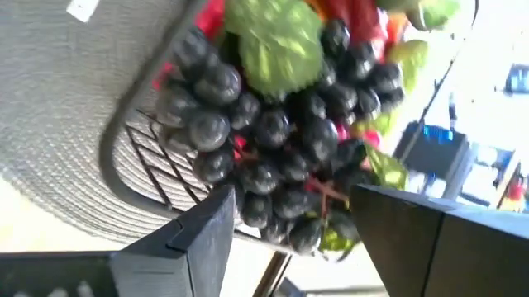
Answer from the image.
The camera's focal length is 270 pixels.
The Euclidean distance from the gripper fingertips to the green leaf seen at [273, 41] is 7.0 cm.
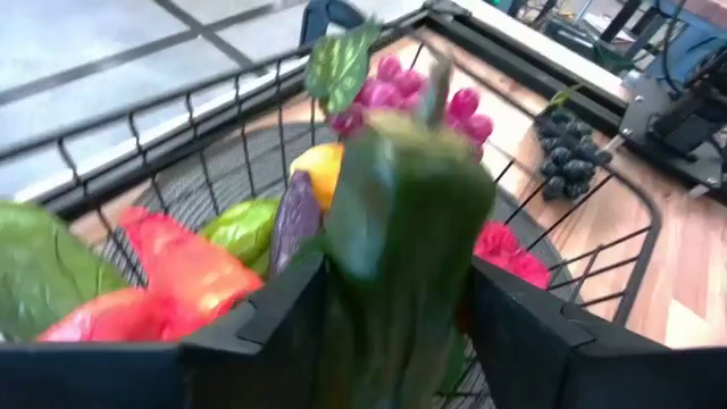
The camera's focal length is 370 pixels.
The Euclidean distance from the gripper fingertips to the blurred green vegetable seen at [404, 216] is 3.3 cm.
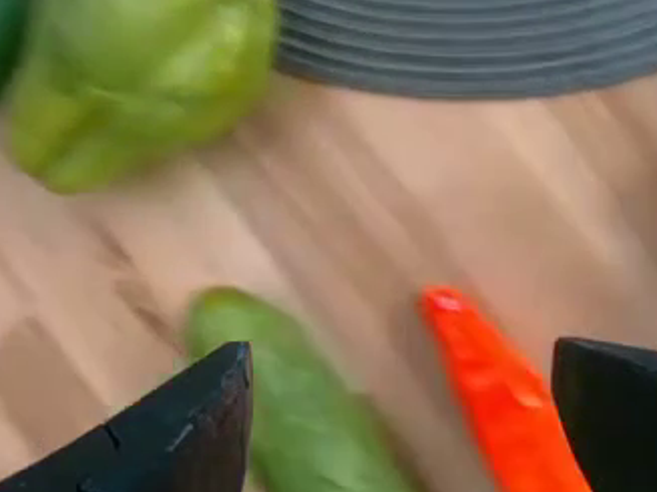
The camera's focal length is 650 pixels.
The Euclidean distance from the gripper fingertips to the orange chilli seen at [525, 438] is 9.6 cm.
